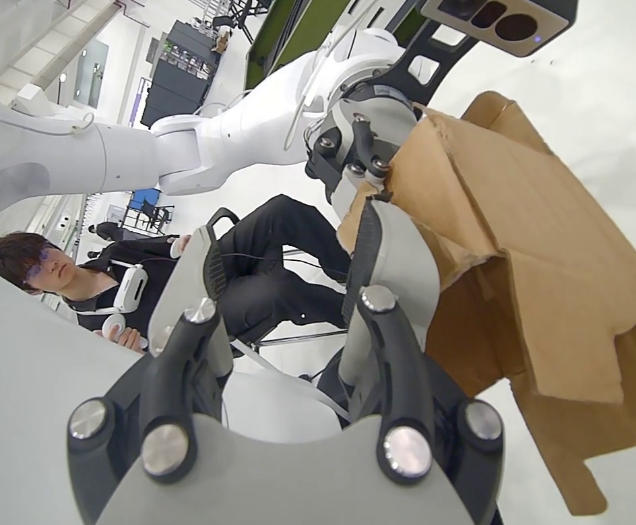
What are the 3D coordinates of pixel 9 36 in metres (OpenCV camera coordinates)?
(-3.902, -2.820, 3.293)

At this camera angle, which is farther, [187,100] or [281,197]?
[187,100]

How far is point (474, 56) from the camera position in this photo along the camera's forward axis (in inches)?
16.04

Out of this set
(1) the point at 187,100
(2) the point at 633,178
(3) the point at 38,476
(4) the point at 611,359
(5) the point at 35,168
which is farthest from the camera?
(1) the point at 187,100

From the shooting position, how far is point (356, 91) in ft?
0.712

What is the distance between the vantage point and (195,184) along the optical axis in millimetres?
415

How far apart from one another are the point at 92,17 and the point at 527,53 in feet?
20.204

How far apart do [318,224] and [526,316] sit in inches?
39.63

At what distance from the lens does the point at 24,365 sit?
21.2cm

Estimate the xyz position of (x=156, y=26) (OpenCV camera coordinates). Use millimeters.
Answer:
(-2547, -3670, 4415)

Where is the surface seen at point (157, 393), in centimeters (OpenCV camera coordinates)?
(-3.3, 2.6, 6.5)

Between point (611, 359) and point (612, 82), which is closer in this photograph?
point (611, 359)

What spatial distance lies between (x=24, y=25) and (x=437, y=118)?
5925 millimetres

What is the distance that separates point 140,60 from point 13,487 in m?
6.000

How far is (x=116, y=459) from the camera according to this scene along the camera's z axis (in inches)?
2.34

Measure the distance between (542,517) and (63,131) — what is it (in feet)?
1.896

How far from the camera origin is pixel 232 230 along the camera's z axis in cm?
108.7

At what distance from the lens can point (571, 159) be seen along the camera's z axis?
29.3 centimetres

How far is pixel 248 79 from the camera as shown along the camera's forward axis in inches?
29.31

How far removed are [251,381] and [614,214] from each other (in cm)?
38.9

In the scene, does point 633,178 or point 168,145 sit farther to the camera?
point 168,145

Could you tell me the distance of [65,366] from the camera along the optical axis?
0.239 metres

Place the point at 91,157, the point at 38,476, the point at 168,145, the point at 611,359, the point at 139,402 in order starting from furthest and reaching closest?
the point at 168,145
the point at 91,157
the point at 38,476
the point at 611,359
the point at 139,402
